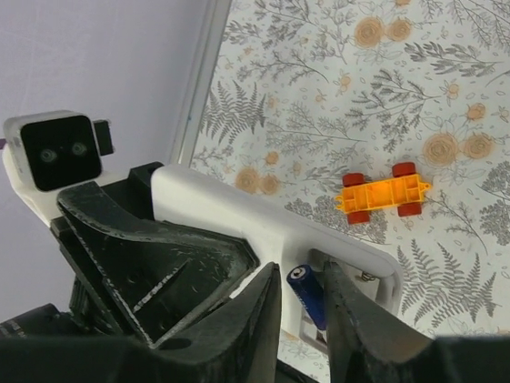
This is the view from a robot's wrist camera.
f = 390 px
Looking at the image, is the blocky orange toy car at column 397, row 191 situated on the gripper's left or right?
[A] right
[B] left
A
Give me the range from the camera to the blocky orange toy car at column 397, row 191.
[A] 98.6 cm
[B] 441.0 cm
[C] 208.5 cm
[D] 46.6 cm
D
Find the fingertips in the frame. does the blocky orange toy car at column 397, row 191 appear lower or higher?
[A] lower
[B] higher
B
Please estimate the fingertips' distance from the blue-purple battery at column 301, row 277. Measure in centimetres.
1.1 cm
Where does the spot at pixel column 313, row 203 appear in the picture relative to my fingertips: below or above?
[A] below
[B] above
B
